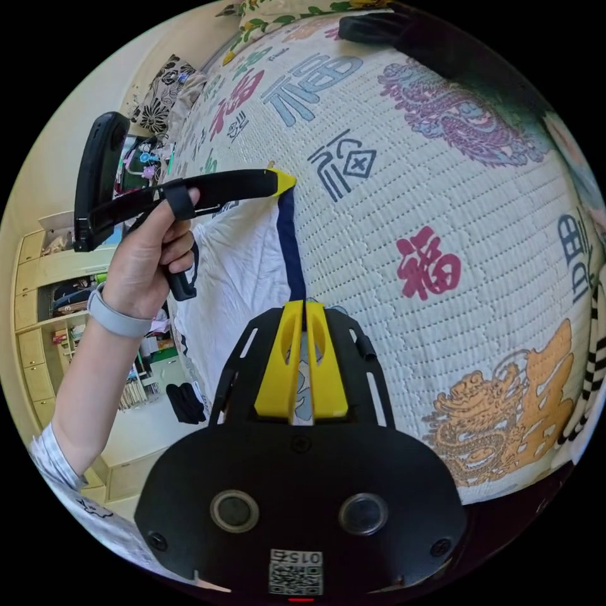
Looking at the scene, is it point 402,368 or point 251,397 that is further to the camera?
point 402,368

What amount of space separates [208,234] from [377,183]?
10.68 inches

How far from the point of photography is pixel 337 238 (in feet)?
0.428

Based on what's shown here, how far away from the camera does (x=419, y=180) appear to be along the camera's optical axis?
0.083 m

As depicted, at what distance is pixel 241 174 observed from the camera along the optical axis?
115 millimetres

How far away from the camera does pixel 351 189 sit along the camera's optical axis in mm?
114

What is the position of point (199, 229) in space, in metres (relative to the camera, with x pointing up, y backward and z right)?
(0.149, -0.284, -0.198)

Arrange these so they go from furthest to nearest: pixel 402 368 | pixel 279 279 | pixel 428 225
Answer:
1. pixel 279 279
2. pixel 402 368
3. pixel 428 225

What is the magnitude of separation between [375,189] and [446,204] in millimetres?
50

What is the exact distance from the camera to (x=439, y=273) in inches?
3.54

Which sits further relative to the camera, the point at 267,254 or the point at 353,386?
the point at 267,254

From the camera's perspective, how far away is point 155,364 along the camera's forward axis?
155.3 cm

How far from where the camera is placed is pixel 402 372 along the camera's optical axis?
116 mm

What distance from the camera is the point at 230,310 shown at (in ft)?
0.821

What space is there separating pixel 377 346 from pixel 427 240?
0.083 m

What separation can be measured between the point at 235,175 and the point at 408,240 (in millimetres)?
140

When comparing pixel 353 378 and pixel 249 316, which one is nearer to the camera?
pixel 353 378

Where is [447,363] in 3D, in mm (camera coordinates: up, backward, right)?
(-38, -93, 98)

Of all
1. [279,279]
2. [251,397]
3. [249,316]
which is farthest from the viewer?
[249,316]

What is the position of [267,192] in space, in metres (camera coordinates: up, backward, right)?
(0.102, -0.135, -0.032)

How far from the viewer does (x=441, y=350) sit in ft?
0.313

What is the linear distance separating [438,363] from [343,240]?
0.113 metres

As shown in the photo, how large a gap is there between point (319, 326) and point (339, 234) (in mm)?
76
